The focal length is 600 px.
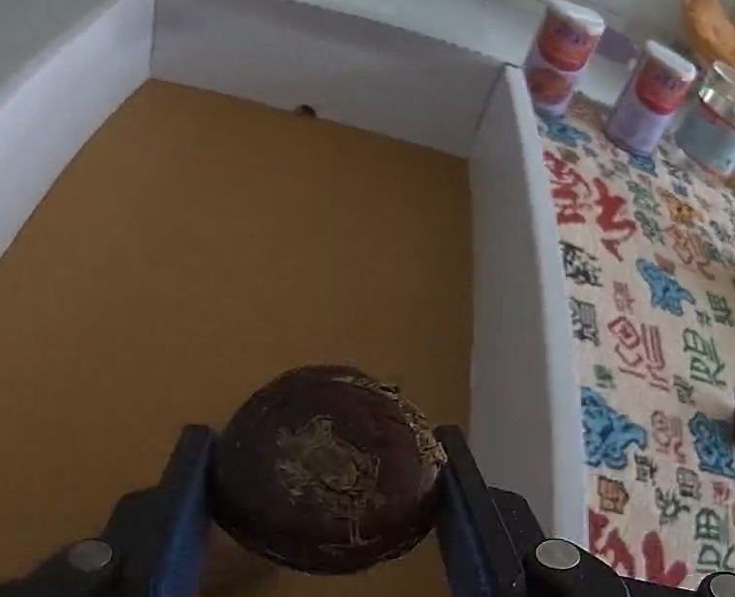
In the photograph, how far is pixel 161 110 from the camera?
436 millimetres

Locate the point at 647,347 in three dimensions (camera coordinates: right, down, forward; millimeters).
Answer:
(210, 37, 412)

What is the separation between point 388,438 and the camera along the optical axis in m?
0.106

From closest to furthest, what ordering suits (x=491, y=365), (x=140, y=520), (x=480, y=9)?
1. (x=140, y=520)
2. (x=491, y=365)
3. (x=480, y=9)

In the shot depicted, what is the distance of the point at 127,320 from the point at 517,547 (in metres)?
0.275

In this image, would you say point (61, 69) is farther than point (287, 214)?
No

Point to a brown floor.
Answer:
(172, 285)

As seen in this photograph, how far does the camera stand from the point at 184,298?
1.082 ft

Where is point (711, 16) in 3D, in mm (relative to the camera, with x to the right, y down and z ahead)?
(1328, -1048, 1809)

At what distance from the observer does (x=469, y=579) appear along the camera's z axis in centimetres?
8.2

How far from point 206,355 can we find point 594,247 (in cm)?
32.8

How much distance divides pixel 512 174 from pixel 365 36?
167 mm

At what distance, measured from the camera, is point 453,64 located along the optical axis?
0.433m

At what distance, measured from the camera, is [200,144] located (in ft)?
1.379

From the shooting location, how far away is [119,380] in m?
0.285

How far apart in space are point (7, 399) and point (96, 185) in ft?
0.550

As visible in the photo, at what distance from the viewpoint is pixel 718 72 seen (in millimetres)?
559

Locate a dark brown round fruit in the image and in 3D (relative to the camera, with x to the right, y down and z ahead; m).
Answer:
(327, 470), at (-0.007, 0.030, 0.102)
